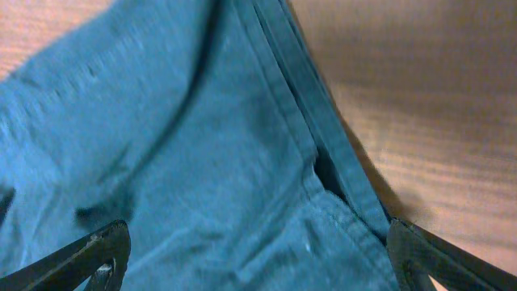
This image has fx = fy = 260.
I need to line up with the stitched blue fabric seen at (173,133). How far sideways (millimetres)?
62 to the left
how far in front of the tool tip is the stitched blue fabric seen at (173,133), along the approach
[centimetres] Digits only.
10.8
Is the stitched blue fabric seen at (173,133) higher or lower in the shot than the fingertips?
higher
